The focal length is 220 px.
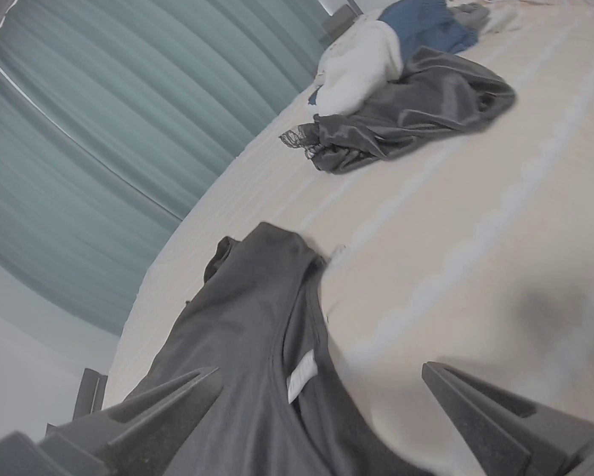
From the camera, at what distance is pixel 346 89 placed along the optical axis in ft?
0.778

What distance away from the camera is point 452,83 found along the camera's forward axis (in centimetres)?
14.7

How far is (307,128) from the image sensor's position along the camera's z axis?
0.874ft

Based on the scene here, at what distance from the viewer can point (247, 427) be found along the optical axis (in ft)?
0.420

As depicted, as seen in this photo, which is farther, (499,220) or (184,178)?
(184,178)

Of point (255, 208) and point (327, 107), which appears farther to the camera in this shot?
point (255, 208)

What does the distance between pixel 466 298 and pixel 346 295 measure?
0.258ft

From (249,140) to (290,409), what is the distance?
5.007 ft

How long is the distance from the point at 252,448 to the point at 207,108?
1.569 meters

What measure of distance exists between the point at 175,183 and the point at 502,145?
166.0 cm

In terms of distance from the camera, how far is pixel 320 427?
98 mm

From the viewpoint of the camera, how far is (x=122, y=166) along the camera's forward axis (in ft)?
4.105

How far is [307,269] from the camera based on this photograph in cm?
18.1

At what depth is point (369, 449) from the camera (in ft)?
0.250

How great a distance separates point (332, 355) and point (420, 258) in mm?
85

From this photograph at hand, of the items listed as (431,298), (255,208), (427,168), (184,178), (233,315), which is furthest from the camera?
(184,178)

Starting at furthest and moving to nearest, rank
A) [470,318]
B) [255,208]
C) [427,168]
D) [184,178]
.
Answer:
[184,178] → [255,208] → [427,168] → [470,318]

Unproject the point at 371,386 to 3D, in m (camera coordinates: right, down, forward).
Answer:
(0.040, 0.081, 0.100)

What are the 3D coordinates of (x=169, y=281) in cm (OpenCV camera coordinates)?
(-37.7, 12.0, 59.4)

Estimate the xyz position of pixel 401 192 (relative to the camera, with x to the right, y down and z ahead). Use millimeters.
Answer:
(86, -39, 170)

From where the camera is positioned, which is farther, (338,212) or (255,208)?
(255,208)

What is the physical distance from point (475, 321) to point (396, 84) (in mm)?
244

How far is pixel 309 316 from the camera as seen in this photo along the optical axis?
15.8 centimetres
